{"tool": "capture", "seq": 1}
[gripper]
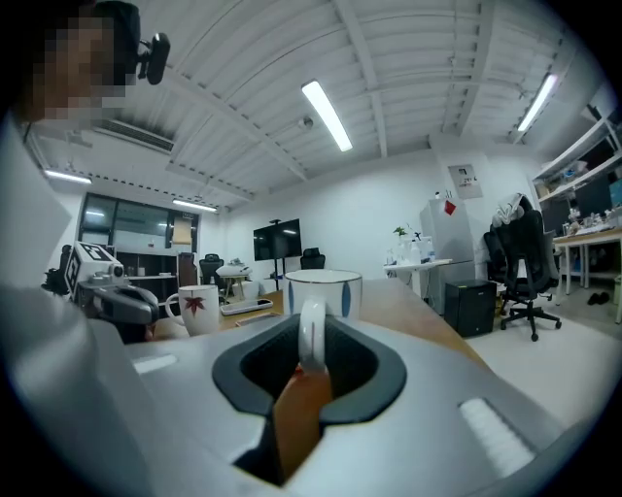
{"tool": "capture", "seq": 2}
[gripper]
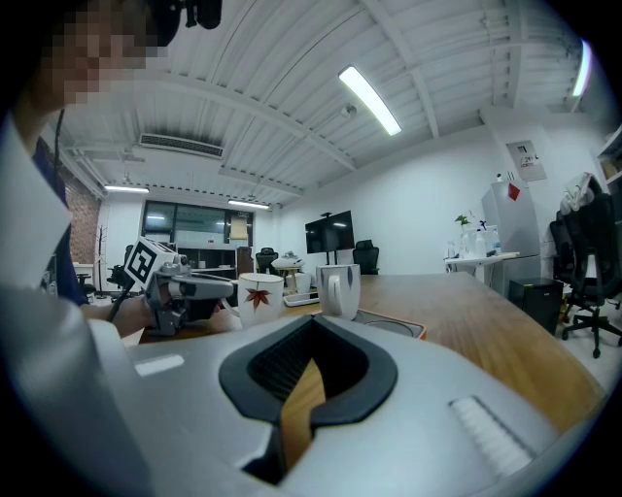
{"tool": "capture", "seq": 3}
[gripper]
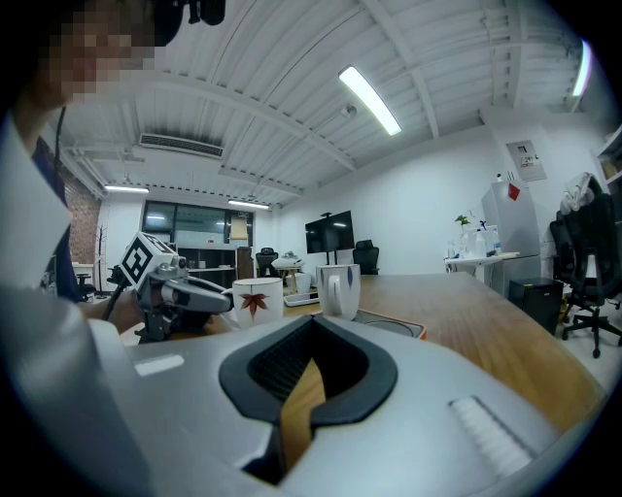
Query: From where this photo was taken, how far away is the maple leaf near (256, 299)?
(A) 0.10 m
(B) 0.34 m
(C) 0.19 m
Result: (C)
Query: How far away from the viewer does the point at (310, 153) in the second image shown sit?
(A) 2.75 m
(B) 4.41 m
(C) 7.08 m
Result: (A)
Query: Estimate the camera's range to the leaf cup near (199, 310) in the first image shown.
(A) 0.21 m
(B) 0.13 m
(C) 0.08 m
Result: (A)
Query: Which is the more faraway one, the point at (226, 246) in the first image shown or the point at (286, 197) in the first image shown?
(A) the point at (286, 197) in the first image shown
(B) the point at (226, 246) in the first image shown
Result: (B)
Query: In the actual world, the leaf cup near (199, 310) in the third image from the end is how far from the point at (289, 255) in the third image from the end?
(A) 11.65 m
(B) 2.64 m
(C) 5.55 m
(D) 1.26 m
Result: (B)
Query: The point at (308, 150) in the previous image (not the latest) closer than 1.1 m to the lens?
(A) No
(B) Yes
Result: (A)
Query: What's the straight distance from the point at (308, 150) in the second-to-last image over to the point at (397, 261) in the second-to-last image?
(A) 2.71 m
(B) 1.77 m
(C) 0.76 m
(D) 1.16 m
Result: (A)
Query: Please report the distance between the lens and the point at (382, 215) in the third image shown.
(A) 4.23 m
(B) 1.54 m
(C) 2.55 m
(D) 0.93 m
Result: (C)
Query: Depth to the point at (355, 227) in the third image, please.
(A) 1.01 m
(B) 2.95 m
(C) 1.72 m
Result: (B)
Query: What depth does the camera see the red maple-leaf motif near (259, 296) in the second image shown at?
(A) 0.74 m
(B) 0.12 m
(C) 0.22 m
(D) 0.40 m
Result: (C)
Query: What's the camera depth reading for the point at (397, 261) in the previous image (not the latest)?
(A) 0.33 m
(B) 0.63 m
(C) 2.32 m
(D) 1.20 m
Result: (C)
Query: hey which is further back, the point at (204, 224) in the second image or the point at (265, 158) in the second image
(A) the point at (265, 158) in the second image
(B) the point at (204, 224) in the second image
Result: (B)
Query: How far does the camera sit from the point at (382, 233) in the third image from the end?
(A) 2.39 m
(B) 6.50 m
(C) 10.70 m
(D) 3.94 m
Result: (A)
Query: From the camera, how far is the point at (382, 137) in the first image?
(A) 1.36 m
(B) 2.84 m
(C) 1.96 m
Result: (C)
